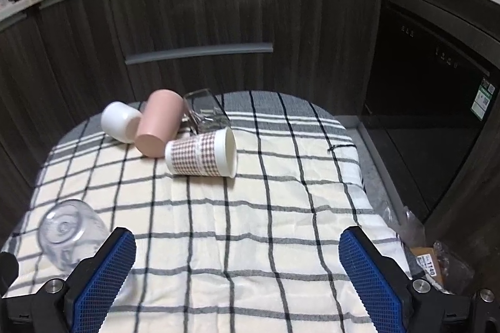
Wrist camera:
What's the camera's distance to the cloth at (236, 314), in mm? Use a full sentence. The range from the camera to the cloth at (236, 314) is 249 mm.
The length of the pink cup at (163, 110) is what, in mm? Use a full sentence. At its longest, the pink cup at (163, 110) measures roughly 123 mm.
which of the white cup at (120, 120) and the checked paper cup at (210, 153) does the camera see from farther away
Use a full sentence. Of the white cup at (120, 120) and the checked paper cup at (210, 153), the one with the larger depth is the white cup.
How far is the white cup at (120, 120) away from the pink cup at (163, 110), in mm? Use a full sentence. The distance from the white cup at (120, 120) to the pink cup at (163, 110) is 83 mm.
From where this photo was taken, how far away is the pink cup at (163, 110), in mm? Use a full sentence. The estimated depth of the pink cup at (163, 110) from the camera is 433 mm.
